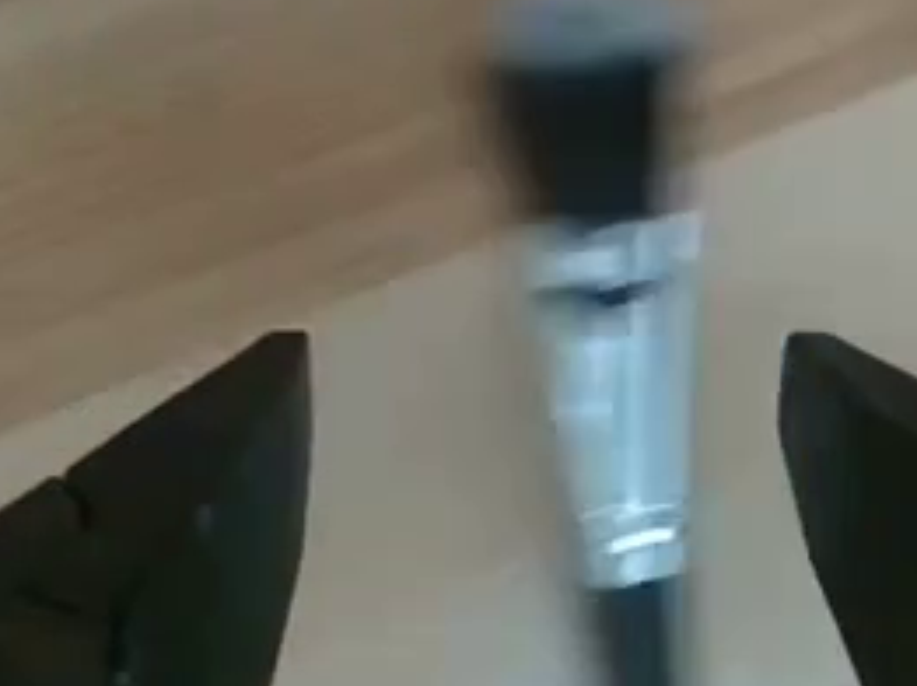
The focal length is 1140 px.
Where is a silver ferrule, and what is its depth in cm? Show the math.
Position in the image: (610, 274)
Edge pixels: (551, 400), (691, 400)
Span in the image = 691 - 551 = 140 px
Actual span ~ 1.8 cm
Distance = focal length * actual span / span in the image = 1140 * 1.8 / 140 = 14.7 cm
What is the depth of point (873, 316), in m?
0.146
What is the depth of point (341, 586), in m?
0.144
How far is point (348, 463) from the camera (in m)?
0.138
